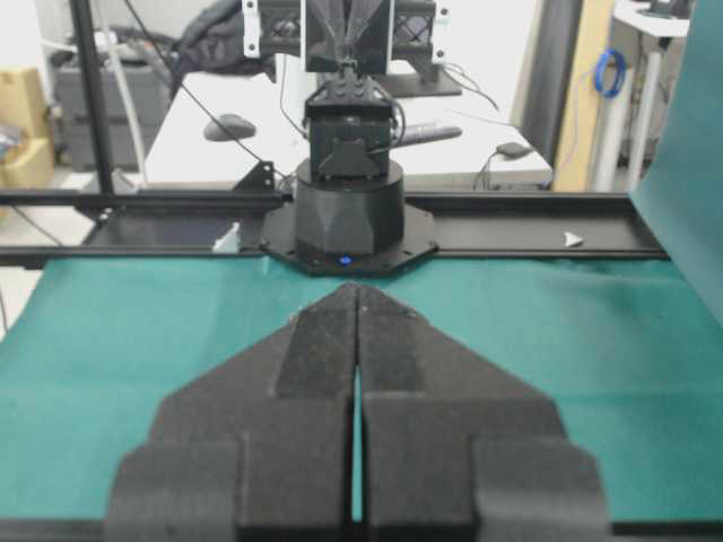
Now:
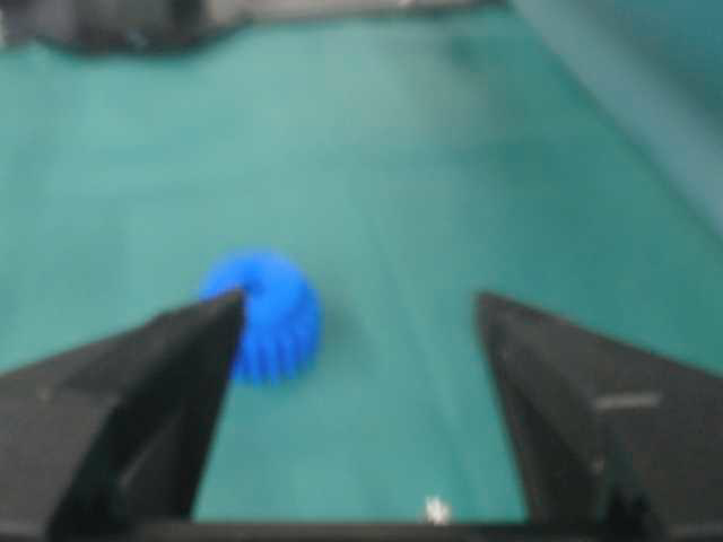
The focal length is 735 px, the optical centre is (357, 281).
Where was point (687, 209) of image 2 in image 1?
out of view
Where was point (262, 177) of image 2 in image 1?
hidden
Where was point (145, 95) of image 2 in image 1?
hidden
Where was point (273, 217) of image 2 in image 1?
hidden
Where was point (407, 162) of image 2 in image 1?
[567, 397]
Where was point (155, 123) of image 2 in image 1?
hidden
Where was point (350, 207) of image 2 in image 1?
hidden
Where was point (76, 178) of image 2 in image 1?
hidden
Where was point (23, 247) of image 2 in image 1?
hidden
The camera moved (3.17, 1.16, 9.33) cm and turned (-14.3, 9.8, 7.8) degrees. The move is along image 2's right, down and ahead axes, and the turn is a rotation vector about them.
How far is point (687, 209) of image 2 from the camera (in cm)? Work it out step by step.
Match in image 1: out of view, so can't triangulate
Depth by eye ≈ 50.2 cm
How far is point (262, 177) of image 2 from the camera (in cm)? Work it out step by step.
Match in image 1: hidden, so can't triangulate
Depth by eye ≈ 52.7 cm
